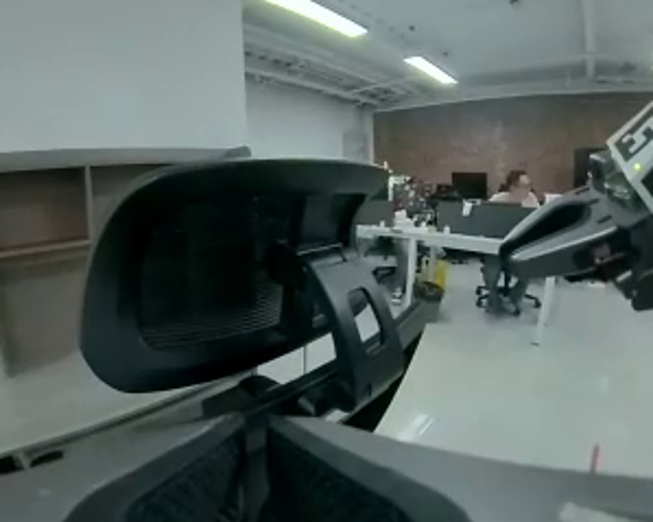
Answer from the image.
What's the distance to the surface at (544, 295) from the camera position? No need to be exact. Answer in a sentence.
=> Its depth is about 2.4 meters.
depth of the surface at (496, 365)
No need to be exact. Tell me briefly.
=> Depth: 2.2 meters.
Which is further off, the surface at (199, 55) or the surface at (492, 309)? Answer in a sentence.
=> It's the surface at (492, 309).
